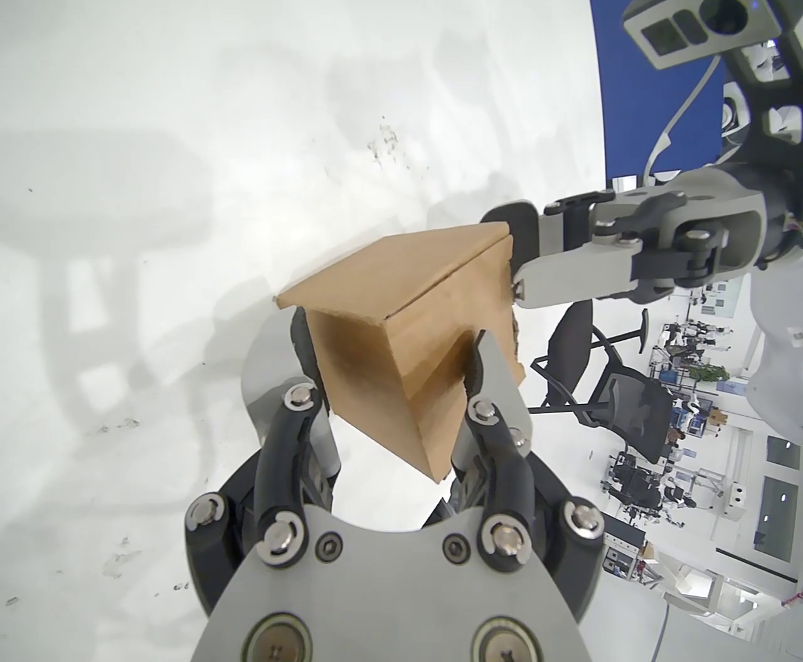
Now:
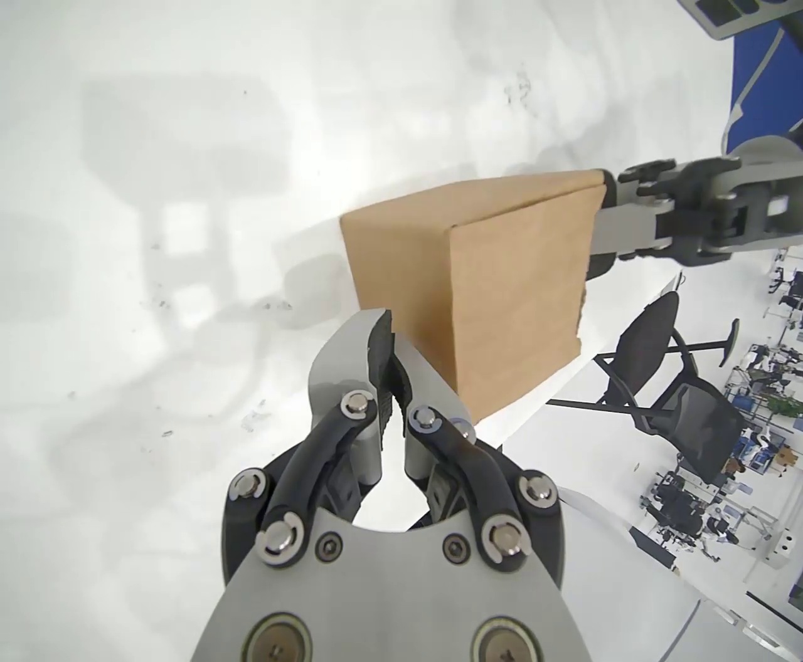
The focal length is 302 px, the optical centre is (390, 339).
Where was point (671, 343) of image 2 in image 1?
[594, 339]
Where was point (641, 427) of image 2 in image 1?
[584, 421]
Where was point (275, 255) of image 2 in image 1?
[100, 369]
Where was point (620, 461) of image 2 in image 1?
[575, 453]
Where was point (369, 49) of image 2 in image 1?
[189, 119]
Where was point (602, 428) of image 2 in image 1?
[552, 427]
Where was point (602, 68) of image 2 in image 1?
[471, 112]
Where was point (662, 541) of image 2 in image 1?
[630, 519]
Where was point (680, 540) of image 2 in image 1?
[646, 514]
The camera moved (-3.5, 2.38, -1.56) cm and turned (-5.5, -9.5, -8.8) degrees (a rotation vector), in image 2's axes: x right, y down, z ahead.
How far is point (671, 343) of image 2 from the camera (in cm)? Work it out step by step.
In image 1: (594, 339)
Lens distortion: too large to triangulate
Estimated depth: about 136.9 cm
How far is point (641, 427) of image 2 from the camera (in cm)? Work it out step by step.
In image 1: (584, 421)
Lens distortion: too large to triangulate
Estimated depth: about 112.4 cm
